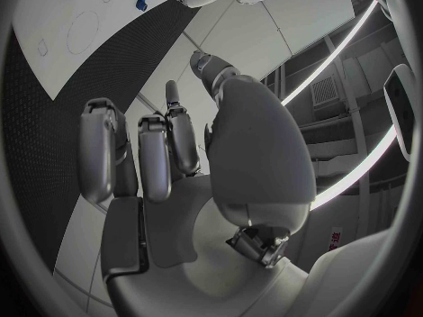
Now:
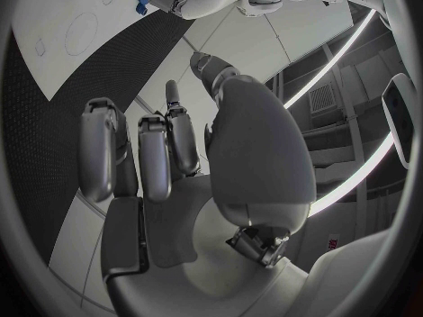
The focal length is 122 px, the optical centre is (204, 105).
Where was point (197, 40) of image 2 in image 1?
[198, 35]
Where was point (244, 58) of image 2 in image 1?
[245, 52]
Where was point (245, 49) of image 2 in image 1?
[246, 43]
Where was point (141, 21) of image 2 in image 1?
[141, 17]
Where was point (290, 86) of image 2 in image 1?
[292, 79]
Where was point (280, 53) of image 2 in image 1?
[281, 45]
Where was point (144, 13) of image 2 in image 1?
[144, 8]
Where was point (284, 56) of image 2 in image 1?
[286, 48]
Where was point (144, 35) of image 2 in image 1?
[144, 32]
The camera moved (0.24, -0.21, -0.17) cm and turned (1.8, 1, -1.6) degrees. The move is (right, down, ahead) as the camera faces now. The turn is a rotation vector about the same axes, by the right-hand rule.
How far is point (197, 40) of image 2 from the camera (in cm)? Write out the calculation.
In image 1: (198, 35)
Lens distortion: too large to triangulate
Depth by eye ≈ 146.6 cm
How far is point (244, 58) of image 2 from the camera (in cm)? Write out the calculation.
In image 1: (245, 52)
Lens distortion: too large to triangulate
Depth by eye ≈ 147.0 cm
